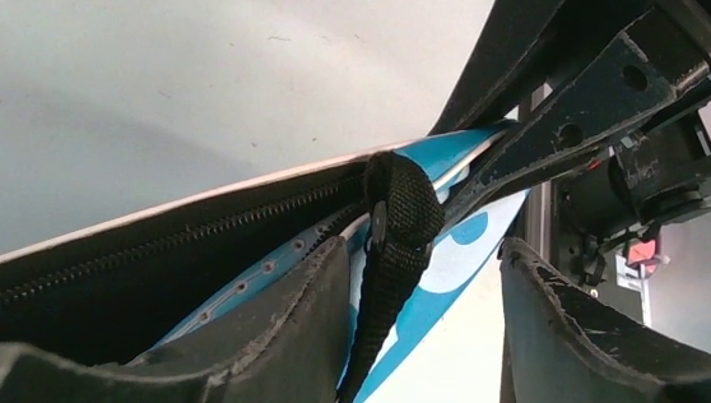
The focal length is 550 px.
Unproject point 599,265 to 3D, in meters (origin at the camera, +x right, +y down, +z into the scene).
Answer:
(0.220, 0.058, 0.471)

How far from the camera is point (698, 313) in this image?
51.2 centimetres

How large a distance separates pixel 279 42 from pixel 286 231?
1.059ft

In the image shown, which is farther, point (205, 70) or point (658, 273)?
point (658, 273)

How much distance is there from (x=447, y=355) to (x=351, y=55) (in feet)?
0.843

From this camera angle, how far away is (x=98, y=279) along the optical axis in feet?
0.443

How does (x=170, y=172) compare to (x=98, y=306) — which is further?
(x=170, y=172)

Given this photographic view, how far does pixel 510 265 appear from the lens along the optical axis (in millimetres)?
125

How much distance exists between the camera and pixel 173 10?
41.8 cm

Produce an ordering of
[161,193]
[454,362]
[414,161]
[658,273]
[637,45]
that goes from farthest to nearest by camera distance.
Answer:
[658,273], [454,362], [161,193], [414,161], [637,45]

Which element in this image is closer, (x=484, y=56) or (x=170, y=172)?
(x=484, y=56)

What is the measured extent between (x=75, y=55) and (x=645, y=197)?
1.345 ft

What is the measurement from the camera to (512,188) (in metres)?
0.209

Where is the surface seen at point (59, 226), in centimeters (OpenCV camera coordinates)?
(-16.5, 1.4, 33.2)

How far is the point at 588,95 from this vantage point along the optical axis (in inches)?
5.76

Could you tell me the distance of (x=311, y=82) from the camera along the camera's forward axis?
1.446 ft

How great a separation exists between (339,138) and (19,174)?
0.667 feet

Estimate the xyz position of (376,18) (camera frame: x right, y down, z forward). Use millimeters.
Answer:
(20, -168, 499)

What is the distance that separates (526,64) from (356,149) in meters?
0.274

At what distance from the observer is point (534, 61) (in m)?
0.165

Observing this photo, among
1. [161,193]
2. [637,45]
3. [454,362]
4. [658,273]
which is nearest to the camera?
[637,45]

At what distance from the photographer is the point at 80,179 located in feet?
1.139

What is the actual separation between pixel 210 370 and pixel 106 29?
384 millimetres
